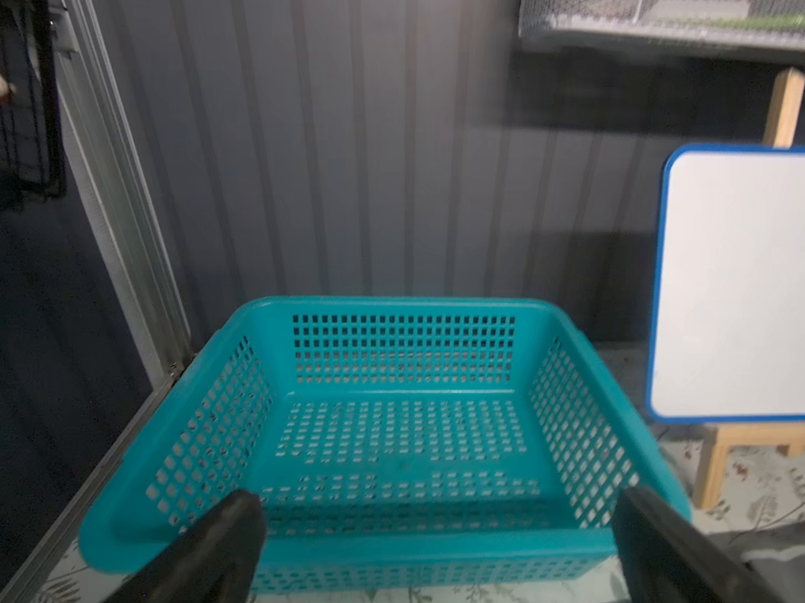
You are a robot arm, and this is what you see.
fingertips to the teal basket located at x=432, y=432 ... 31 cm
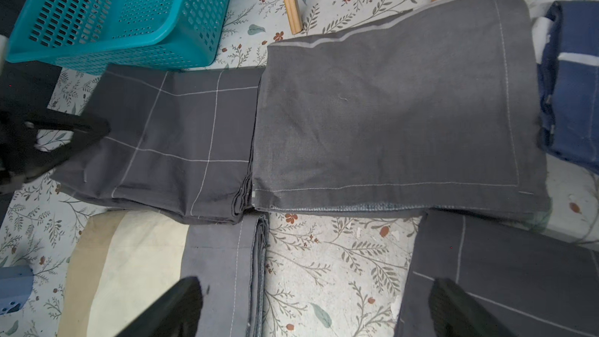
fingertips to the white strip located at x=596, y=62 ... 30 cm
